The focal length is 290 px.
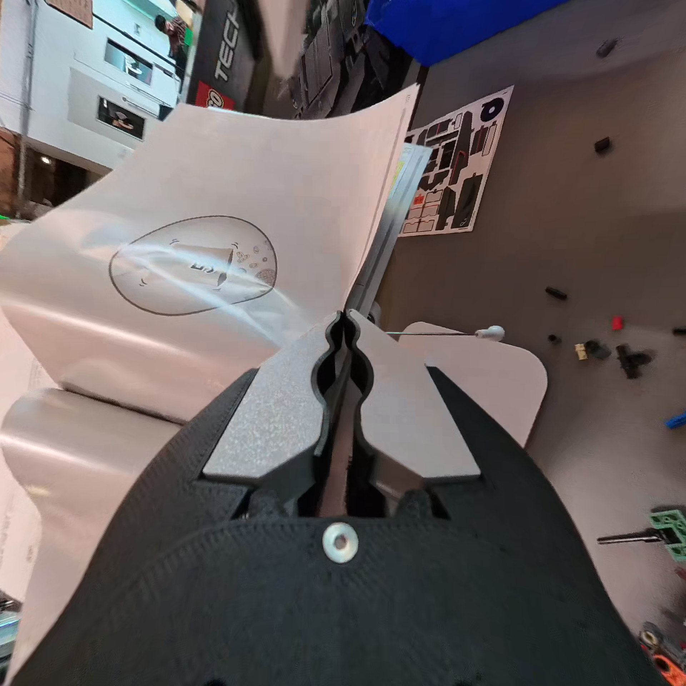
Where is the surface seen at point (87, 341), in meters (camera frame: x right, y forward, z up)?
(-0.133, 0.150, 0.001)

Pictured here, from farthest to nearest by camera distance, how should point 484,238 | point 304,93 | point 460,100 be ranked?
point 304,93
point 460,100
point 484,238

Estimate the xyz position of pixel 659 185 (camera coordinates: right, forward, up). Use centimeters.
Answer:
(22.4, 20.4, 11.2)

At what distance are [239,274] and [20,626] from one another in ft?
0.946

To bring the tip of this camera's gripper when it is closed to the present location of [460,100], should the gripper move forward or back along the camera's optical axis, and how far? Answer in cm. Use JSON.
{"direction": "forward", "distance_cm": 19.5}

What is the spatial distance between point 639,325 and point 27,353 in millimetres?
456

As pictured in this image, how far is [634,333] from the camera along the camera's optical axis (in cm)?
20.5

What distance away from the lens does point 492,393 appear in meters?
0.272

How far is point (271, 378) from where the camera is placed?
0.091 meters

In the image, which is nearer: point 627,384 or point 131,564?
point 131,564

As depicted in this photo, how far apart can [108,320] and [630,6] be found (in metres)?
0.441

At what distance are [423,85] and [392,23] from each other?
3.29 inches

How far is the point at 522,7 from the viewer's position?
28.2cm

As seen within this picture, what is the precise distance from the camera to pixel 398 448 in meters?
0.069

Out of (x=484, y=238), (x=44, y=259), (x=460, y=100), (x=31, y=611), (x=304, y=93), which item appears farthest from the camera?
(x=304, y=93)

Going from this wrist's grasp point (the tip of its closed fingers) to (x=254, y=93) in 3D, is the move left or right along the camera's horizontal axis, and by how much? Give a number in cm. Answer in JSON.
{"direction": "left", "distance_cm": 10.9}

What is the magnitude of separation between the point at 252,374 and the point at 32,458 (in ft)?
0.603

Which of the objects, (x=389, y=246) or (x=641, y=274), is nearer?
(x=389, y=246)

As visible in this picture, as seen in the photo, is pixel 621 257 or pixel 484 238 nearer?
pixel 621 257

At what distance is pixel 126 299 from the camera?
14.6 cm

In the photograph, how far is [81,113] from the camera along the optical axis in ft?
16.375

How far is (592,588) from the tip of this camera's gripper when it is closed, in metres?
0.125

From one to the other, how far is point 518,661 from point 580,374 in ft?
0.816

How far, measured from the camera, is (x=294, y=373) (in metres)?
0.093

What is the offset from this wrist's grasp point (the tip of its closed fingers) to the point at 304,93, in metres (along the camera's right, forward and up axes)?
(-0.051, 0.227, 0.312)

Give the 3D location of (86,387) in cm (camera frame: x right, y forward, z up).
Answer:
(-15.8, 17.8, -2.7)

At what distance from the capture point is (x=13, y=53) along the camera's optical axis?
14.498ft
